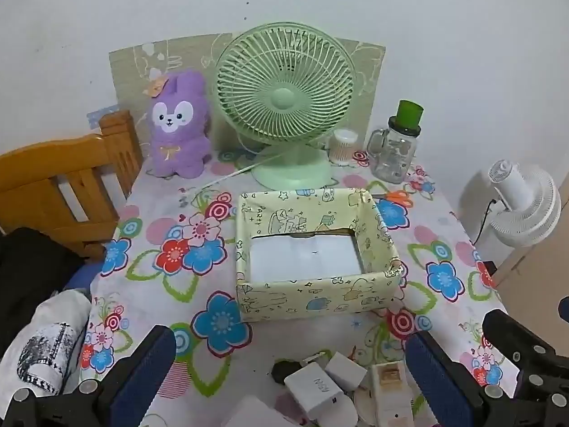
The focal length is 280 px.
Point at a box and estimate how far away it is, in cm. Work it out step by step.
Position in the image: (325, 211)
Edge pixels: (313, 189), (321, 313)
Size in the image = √((321 − 313)² + (313 − 189)²) = 124 px
Physical size ≈ 17.6 cm
Depth = focal length × physical size ÷ size in the image = 280 × 17.6 ÷ 124 = 39.7 cm
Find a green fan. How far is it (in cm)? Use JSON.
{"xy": [284, 78], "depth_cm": 32.8}
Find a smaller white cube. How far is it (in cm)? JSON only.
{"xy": [347, 372], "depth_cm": 29.5}
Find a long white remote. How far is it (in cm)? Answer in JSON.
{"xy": [390, 388], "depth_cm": 28.7}
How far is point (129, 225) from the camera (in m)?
0.46
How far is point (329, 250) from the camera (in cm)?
44.4
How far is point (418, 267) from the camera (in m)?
0.44
